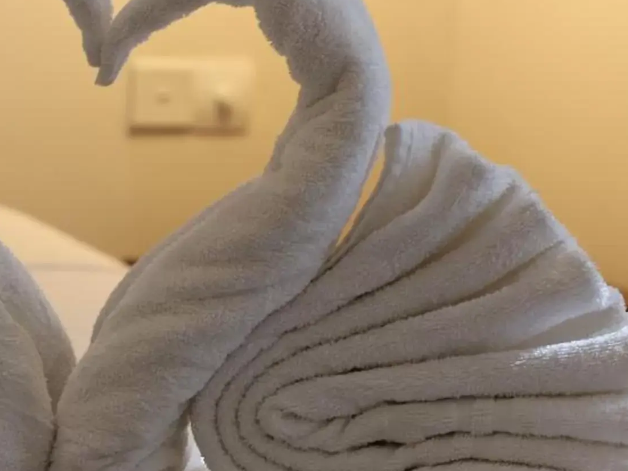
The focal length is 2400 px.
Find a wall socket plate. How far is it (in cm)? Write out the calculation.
Location: (190, 93)
Opposite edges: (128, 95), (251, 93)
Apparent span = sqrt((251 - 128)^2 + (95 - 93)^2) = 123 px
Real span ≈ 15.3 cm
Distance from the camera = focal length * real span / apparent span = 2400 * 15.3 / 123 = 298.5 cm
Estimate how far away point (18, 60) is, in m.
2.896
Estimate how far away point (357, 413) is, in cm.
118.8
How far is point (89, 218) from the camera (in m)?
3.000
